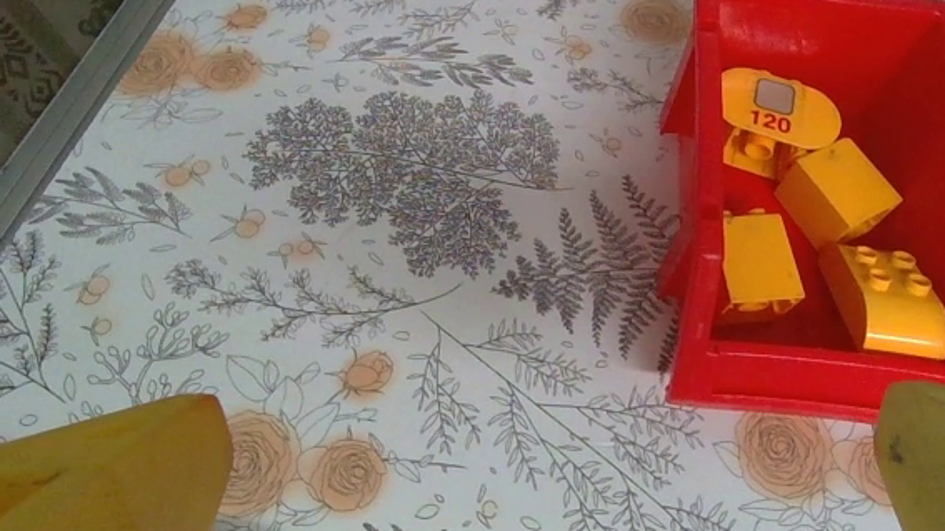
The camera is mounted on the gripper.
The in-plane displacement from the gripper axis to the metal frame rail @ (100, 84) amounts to 25.4cm left and 3.7cm down.
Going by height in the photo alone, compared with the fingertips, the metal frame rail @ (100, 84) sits higher.
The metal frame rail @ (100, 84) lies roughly 38.5cm from the fingertips.
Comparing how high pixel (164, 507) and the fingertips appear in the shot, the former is lower.
